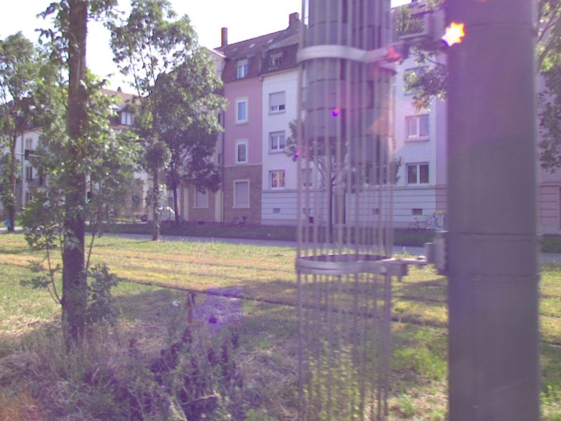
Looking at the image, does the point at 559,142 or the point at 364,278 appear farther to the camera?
the point at 559,142

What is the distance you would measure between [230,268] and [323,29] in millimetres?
9643

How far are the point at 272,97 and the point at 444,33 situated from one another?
4290cm

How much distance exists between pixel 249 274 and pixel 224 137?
124 feet

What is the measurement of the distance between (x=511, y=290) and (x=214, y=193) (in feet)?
133

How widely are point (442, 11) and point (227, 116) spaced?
1813 inches

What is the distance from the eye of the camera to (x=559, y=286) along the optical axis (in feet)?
29.3

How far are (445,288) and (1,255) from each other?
1233 centimetres

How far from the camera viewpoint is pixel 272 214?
4411 centimetres

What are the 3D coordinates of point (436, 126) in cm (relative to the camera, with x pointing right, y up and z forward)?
(1001, 527, 3570)

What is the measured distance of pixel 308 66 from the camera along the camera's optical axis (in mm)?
2465

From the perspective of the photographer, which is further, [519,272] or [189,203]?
[189,203]

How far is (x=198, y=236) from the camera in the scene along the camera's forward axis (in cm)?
3487

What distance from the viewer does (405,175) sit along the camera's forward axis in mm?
37046

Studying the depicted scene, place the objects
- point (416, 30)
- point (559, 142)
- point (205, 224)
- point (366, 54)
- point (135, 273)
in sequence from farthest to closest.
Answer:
point (205, 224), point (559, 142), point (135, 273), point (366, 54), point (416, 30)

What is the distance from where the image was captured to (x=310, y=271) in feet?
36.4

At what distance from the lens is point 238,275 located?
406 inches

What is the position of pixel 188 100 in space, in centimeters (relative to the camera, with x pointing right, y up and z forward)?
(-355, 415, 2074)

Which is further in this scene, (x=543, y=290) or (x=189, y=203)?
(x=189, y=203)

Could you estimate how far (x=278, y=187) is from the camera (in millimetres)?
43929

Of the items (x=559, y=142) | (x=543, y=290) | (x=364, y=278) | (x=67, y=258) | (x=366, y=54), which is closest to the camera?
(x=366, y=54)

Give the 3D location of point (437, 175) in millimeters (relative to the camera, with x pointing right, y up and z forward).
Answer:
(10065, 2243, 35742)

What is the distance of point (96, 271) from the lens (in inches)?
429
